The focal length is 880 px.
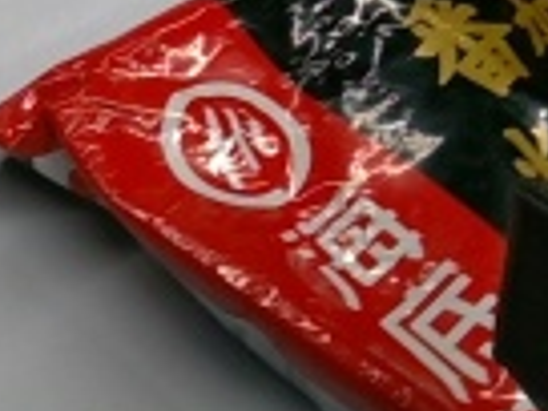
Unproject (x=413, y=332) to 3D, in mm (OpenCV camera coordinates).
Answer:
(19, 18, 131)

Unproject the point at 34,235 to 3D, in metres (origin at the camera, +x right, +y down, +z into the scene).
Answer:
(-0.046, 0.006, 0.163)

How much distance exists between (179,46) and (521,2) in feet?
0.24

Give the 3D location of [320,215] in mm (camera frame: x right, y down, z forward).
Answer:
(7, 2, 141)

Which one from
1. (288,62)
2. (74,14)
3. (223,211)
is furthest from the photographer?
(74,14)

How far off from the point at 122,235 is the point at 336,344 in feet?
0.18

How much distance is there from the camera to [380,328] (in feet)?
0.43

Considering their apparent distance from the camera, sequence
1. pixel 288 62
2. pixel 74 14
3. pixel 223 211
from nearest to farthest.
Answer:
pixel 223 211 → pixel 288 62 → pixel 74 14

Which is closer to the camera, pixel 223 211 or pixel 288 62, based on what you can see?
pixel 223 211

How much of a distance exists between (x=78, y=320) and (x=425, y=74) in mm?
75

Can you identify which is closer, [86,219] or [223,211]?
[223,211]

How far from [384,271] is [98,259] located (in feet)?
0.18

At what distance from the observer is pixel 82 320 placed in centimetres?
15.2

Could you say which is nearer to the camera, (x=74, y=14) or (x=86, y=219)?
(x=86, y=219)

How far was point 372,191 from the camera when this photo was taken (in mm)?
146

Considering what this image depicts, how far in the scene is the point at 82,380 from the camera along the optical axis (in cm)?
14.4

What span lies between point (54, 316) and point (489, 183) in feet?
0.25

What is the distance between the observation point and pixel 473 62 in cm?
16.4

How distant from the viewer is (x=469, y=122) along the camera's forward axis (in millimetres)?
156

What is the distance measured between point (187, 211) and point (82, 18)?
93 mm

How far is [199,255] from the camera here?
13.2 cm

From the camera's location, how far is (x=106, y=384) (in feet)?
0.47

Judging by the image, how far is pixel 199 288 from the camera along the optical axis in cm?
13.5
